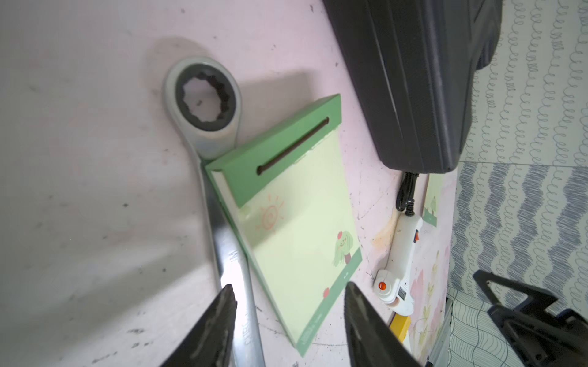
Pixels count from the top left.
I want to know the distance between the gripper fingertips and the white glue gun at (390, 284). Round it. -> 18 centimeters away.
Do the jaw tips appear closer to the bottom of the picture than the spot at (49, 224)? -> Yes.
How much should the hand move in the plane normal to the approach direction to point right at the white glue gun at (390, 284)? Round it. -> Shift 11 centimeters to the right and 11 centimeters down.
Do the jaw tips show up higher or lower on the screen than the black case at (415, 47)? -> The jaw tips are lower in the photo.
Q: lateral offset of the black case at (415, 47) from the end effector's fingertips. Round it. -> That's 8 centimeters to the right.
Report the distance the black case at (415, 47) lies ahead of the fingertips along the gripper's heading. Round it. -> Roughly 8 centimeters ahead of the tips.
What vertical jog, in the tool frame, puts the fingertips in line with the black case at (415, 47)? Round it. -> The up/down offset of the black case at (415, 47) from the tool axis, in the gripper's own frame, is 10 centimeters up.
